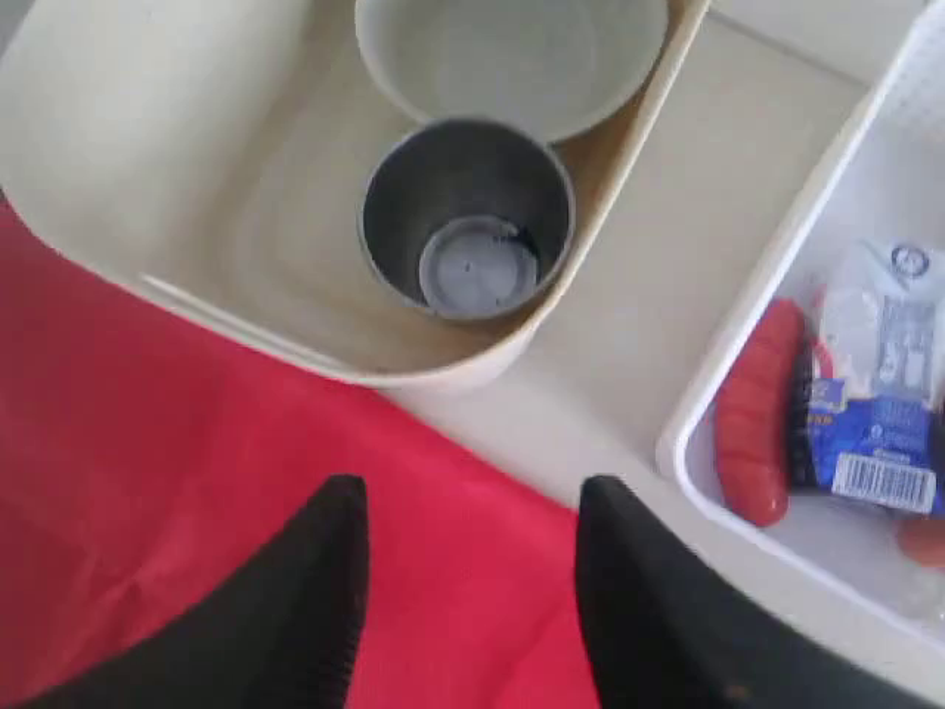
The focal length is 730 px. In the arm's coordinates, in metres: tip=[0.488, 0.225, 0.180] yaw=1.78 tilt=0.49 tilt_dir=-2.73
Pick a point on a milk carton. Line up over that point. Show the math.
Milk carton: pixel (882, 421)
Spot straight below the gripper: (511, 461)
Gap right in the picture ≈ 0.132 m
Gap up in the picture ≈ 0.020 m
Picture right, in the arm's axes = (cos(yaw), sin(yaw)) = (cos(1.78), sin(1.78)) = (-0.208, 0.978)
Picture up, in the arm's axes = (-sin(yaw), cos(yaw)) = (-0.978, -0.208)
Move = gap right · picture right + gap up · picture up = 0.132 · (-0.208, 0.978) + 0.020 · (-0.978, -0.208) = (-0.047, 0.125) m
New position = tip + move = (0.488, 0.225) + (-0.047, 0.125) = (0.441, 0.350) m
Distance to move = √((-0.047)² + 0.125²) = 0.134 m
Lined up before the move (within 0.02 m)? 0.134 ≥ 0.02, so no
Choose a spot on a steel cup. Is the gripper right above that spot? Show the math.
Steel cup: pixel (468, 220)
Spot straight below the gripper: (511, 461)
Gap right in the picture ≈ -0.020 m
Gap up in the picture ≈ 0.108 m
Picture right, in the arm's axes = (cos(yaw), sin(yaw)) = (cos(1.78), sin(1.78)) = (-0.208, 0.978)
Picture up, in the arm's axes = (-sin(yaw), cos(yaw)) = (-0.978, -0.208)
Move = gap right · picture right + gap up · picture up = -0.020 · (-0.208, 0.978) + 0.108 · (-0.978, -0.208) = (-0.101, -0.042) m
New position = tip + move = (0.488, 0.225) + (-0.101, -0.042) = (0.387, 0.183) m
Distance to move = √((-0.101)² + (-0.042)²) = 0.109 m
Lined up (within 0.02 m)? 0.109 ≥ 0.02, so no
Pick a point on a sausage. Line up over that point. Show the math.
Sausage: pixel (758, 418)
Spot straight below the gripper: (511, 461)
Gap right in the picture ≈ 0.096 m
Gap up in the picture ≈ 0.020 m
Picture right, in the arm's axes = (cos(yaw), sin(yaw)) = (cos(1.78), sin(1.78)) = (-0.208, 0.978)
Picture up, in the arm's axes = (-sin(yaw), cos(yaw)) = (-0.978, -0.208)
Move = gap right · picture right + gap up · picture up = 0.096 · (-0.208, 0.978) + 0.020 · (-0.978, -0.208) = (-0.040, 0.090) m
New position = tip + move = (0.488, 0.225) + (-0.040, 0.090) = (0.448, 0.315) m
Distance to move = √((-0.040)² + 0.090²) = 0.098 m
Lined up before the move (within 0.02 m)? 0.098 ≥ 0.02, so no
